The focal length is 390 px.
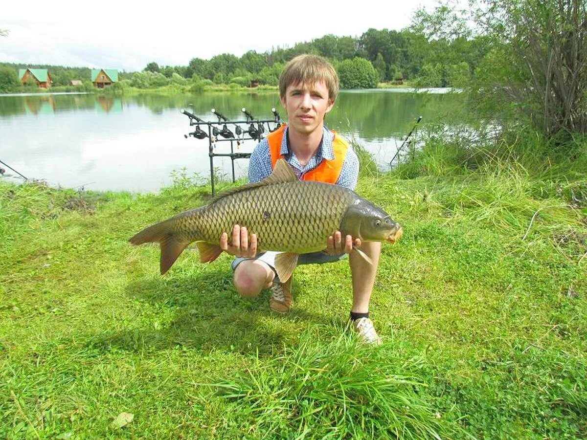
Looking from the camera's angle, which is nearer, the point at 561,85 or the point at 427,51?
the point at 561,85

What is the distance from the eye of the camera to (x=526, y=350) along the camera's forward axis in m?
1.70

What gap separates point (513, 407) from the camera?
1.39m

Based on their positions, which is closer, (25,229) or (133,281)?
(133,281)

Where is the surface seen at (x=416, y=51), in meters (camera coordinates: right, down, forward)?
(1.94, -2.65, 6.09)

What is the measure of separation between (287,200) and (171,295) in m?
1.15

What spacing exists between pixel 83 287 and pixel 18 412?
1074mm

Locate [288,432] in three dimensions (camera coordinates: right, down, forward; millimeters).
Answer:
(-17, 712, 1296)

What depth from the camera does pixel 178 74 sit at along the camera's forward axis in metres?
54.0

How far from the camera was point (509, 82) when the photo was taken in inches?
199

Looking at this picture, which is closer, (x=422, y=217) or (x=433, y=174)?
(x=422, y=217)

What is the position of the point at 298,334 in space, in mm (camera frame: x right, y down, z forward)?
(23, 555, 1881)

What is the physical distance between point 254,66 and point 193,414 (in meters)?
59.3

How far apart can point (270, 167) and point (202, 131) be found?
2880 mm

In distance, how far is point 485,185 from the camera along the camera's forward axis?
372 cm

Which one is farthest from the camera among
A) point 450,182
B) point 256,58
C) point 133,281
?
point 256,58

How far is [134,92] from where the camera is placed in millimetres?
42188

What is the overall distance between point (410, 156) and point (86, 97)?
3670 centimetres

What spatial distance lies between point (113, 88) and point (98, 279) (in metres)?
46.9

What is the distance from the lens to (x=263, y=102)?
2020 cm

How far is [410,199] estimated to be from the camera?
3730 mm

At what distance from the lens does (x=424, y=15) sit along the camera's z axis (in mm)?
5730

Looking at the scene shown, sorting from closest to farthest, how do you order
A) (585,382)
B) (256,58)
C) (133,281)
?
(585,382)
(133,281)
(256,58)
